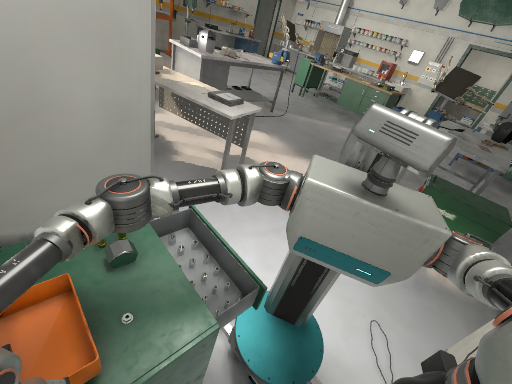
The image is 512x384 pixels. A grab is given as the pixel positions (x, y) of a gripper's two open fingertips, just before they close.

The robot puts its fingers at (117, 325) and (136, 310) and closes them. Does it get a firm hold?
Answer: Yes

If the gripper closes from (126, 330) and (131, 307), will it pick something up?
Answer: No

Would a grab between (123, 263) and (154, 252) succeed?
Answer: No

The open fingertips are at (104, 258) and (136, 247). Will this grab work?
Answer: Yes

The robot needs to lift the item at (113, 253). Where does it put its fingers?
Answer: [[104, 257], [137, 248]]

